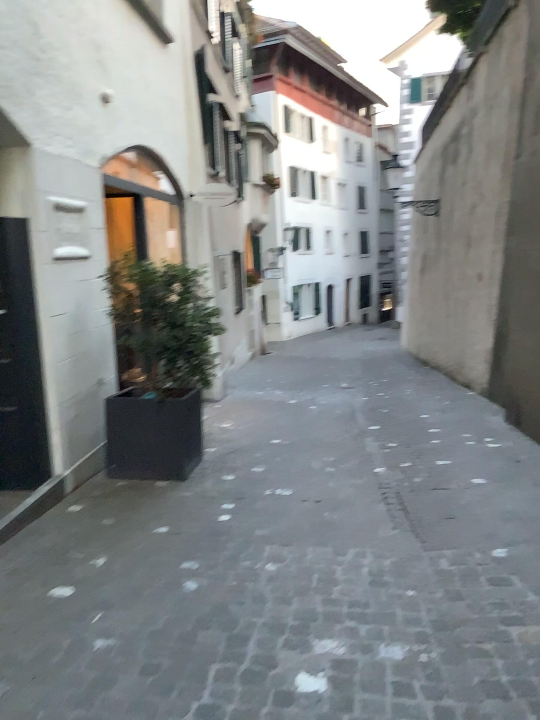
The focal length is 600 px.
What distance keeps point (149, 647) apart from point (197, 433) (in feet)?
7.78

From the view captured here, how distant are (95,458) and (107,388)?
1.84ft

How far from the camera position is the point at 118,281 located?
449 cm

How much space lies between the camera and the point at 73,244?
4258 mm

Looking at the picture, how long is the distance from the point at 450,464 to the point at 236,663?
113 inches

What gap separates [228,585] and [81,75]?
12.0ft

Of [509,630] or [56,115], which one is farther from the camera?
[56,115]

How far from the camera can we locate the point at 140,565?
9.80 feet

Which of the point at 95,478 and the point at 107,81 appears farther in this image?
the point at 107,81

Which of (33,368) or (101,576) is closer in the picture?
(101,576)

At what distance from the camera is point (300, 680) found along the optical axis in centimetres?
208

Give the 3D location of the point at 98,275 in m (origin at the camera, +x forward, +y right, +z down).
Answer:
(4.64, -1.33, -0.60)

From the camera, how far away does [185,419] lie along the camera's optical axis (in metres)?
4.45

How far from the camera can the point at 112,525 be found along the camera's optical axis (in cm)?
351

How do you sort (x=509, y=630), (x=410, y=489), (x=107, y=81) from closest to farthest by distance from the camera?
(x=509, y=630)
(x=410, y=489)
(x=107, y=81)

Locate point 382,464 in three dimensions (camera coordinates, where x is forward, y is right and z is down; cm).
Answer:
(468, 89, 88)

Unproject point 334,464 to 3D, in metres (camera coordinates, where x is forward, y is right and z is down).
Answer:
(4.72, 0.52, 0.89)

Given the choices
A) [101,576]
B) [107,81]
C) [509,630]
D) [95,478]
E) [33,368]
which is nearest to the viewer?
[509,630]

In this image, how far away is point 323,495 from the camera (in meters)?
4.05

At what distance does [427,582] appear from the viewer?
9.20 feet

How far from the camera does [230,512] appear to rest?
3746 millimetres

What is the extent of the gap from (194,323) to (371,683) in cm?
288

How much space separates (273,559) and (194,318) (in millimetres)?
2006
